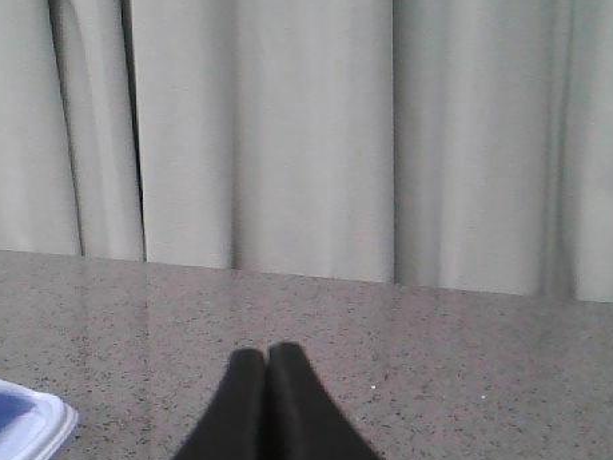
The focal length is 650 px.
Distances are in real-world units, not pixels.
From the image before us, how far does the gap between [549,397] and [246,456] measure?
42.9cm

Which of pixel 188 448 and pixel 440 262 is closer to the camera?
pixel 188 448

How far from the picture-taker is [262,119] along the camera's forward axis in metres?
0.664

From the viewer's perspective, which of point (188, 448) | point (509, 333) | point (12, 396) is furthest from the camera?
point (509, 333)

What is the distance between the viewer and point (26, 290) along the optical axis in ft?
2.002

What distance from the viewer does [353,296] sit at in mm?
625

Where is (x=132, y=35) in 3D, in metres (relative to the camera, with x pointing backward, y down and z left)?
(-0.646, -0.195, 0.174)

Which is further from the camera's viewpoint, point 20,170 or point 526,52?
point 20,170

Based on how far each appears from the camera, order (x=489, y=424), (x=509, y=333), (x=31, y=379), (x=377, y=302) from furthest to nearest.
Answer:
(x=377, y=302) → (x=509, y=333) → (x=31, y=379) → (x=489, y=424)

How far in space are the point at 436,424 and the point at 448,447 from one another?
2.4 centimetres

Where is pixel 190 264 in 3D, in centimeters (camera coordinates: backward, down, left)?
(-69.2, 3.6, 12.4)

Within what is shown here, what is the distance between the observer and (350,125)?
622mm

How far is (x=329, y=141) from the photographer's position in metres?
0.634

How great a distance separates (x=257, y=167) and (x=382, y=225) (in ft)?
0.468

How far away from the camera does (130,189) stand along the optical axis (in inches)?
26.88

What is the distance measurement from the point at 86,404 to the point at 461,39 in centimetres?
43.6

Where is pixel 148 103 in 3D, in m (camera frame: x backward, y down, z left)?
(-0.648, -0.127, 0.158)

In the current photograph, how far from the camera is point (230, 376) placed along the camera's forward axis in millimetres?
100

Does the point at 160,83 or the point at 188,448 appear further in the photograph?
the point at 160,83

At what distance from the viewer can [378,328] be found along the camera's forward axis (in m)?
0.558

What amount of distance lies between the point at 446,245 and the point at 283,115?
206 mm

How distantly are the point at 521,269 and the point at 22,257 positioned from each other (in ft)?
1.706

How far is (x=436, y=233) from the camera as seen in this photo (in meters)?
0.654
